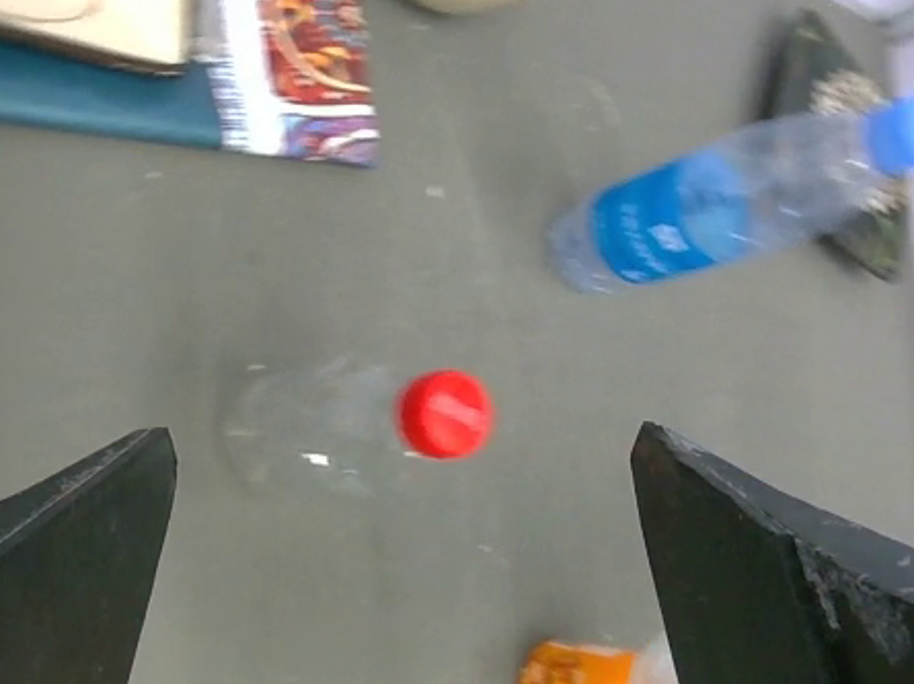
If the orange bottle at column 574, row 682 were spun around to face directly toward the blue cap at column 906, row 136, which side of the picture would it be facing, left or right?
right

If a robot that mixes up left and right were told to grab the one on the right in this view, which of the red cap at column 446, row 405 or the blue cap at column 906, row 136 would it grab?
the red cap

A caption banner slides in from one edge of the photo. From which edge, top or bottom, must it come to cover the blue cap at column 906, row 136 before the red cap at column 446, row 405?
top

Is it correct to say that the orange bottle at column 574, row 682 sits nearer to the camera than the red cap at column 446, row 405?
no

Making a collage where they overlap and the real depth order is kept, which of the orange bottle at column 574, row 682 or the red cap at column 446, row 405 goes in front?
the red cap

